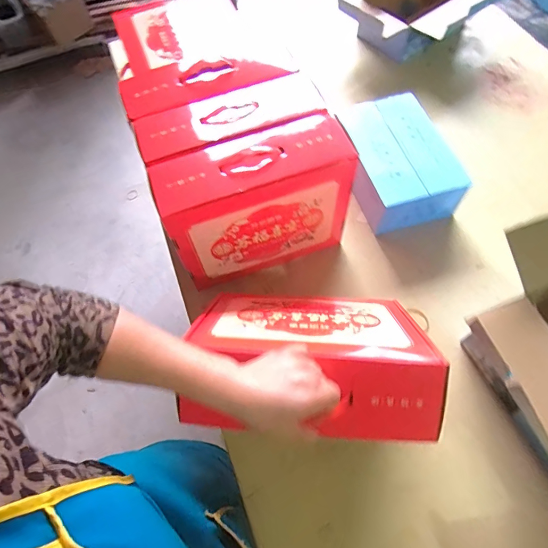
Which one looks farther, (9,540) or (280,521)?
(280,521)

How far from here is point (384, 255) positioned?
88.8 centimetres

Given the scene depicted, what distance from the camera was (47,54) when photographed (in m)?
2.237

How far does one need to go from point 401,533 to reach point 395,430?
0.261 metres

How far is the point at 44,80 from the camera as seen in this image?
7.368ft

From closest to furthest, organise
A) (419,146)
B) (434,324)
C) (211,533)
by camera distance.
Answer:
1. (211,533)
2. (434,324)
3. (419,146)

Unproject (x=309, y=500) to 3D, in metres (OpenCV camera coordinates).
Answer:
(0.059, 0.375, 0.643)

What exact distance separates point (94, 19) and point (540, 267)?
2.589 m

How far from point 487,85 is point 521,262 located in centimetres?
77.8

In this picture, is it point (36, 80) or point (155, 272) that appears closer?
point (155, 272)

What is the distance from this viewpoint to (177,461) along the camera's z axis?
0.593 meters

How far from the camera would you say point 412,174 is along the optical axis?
2.721 feet

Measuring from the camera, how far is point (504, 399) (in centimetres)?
69.7

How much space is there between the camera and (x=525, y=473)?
647mm

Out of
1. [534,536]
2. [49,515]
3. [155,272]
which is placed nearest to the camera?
[49,515]

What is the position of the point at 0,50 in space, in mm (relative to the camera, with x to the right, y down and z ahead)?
(-1533, -1253, 2165)

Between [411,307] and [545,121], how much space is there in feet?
2.285

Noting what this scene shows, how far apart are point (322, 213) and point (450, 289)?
0.335 m

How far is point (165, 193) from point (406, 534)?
667 millimetres

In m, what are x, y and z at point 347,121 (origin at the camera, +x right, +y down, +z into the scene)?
(0.176, -0.368, 0.936)

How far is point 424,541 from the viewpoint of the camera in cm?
61.9

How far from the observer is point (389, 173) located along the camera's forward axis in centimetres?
84.0

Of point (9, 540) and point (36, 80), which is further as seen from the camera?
point (36, 80)
